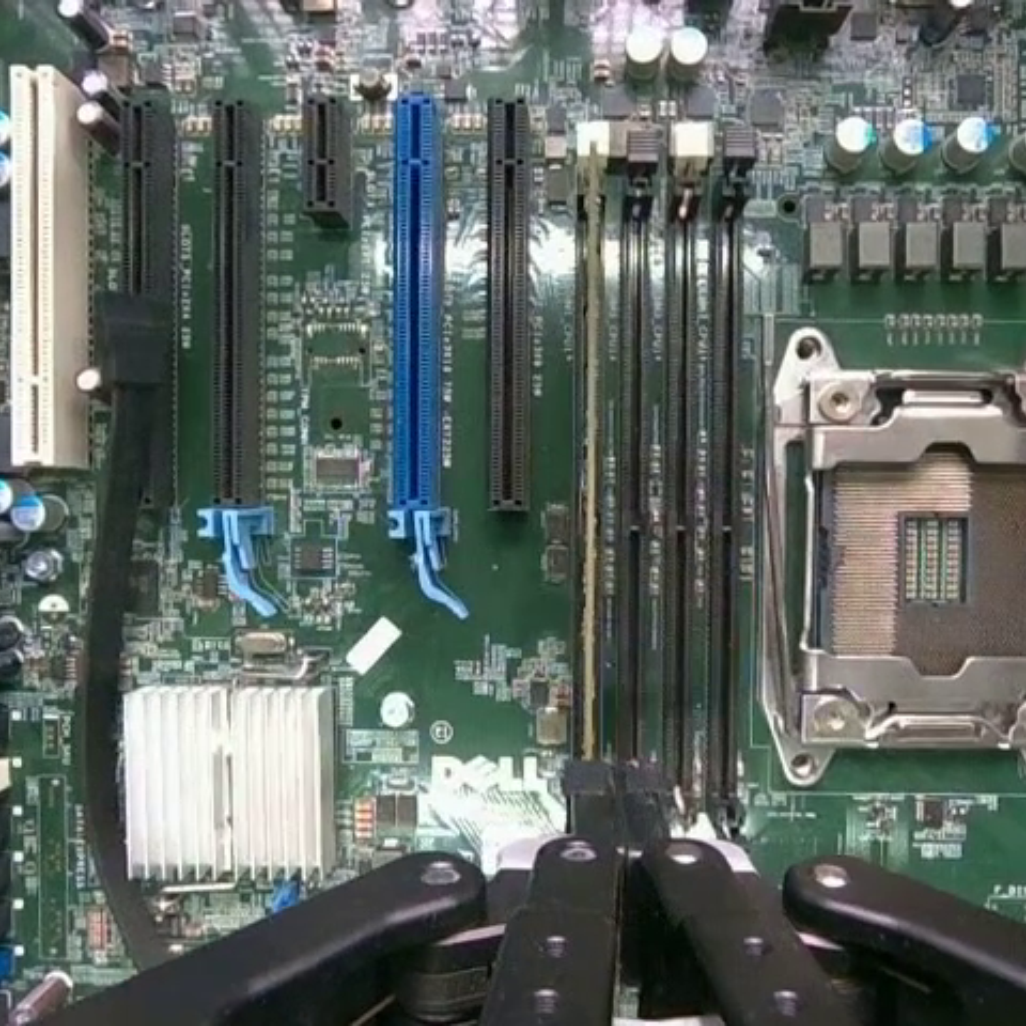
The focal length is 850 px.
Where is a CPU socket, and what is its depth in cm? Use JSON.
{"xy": [933, 501], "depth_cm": 18.8}
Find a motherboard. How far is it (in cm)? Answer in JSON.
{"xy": [473, 396], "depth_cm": 19.2}
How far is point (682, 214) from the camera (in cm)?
18.6
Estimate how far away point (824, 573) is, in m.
0.19
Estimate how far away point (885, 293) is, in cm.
19.0
